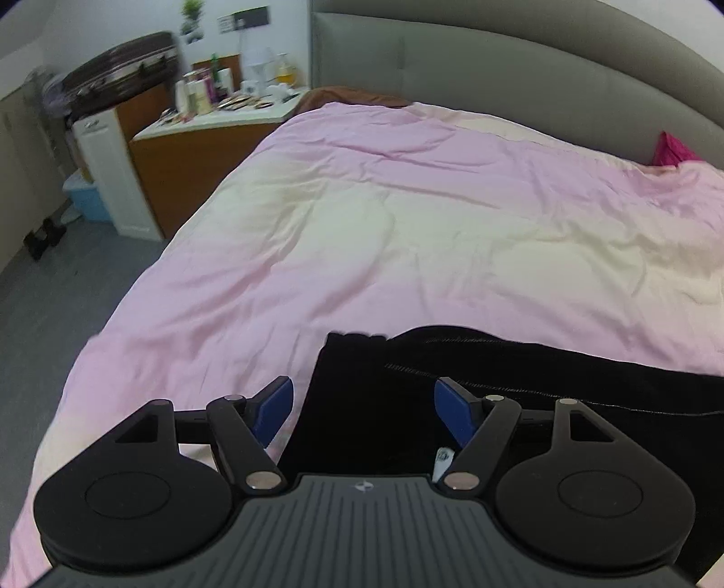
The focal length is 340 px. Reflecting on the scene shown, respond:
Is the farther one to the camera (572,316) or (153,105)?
(153,105)

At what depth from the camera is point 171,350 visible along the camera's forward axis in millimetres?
336

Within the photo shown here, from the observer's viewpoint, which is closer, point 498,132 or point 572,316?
point 572,316

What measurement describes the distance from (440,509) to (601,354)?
414mm

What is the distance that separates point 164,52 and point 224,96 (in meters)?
0.454

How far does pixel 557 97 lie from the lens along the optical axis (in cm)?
74.3

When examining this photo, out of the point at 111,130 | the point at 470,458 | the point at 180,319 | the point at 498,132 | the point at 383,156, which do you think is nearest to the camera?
the point at 470,458

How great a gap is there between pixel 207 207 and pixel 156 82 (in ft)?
3.941

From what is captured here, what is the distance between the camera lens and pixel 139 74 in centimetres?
93.3

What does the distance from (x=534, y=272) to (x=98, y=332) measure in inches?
61.42

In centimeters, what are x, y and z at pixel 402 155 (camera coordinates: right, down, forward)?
(7.4, -28.8, 62.5)

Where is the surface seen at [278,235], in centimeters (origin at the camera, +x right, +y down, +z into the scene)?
(-12.6, -9.4, 47.2)

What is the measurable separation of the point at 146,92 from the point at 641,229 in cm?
174.4

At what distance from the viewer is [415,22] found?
2.511ft

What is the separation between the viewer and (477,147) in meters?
0.641

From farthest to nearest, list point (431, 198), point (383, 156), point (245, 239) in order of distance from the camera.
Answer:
point (383, 156) → point (431, 198) → point (245, 239)

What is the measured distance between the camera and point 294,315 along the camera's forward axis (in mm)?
386

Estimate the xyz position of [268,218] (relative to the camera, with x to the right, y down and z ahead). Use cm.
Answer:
(-14.6, -12.5, 48.7)

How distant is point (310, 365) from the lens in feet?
1.144

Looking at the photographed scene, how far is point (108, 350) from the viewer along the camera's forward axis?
1.052 ft

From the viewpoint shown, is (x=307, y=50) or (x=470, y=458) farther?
(x=307, y=50)

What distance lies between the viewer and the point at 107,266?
137.4cm

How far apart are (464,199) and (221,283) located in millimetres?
414
